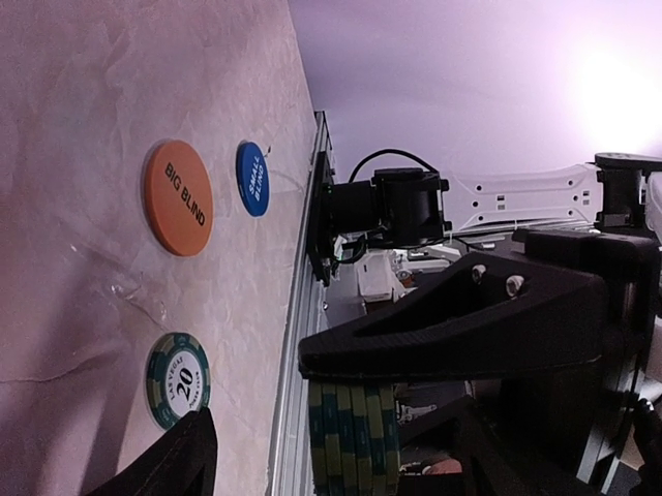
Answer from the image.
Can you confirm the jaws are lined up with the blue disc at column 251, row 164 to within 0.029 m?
nope
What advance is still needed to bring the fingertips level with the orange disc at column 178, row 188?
2.8 in
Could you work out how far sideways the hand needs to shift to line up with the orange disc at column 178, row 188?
2.5 in left
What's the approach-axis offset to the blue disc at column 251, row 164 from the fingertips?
6.3 in
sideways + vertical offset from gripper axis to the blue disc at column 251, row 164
2.0 in left and 1.4 in up
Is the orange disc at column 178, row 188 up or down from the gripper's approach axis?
up
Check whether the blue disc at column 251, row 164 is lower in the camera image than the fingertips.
nope
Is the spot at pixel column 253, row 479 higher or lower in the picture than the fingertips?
lower
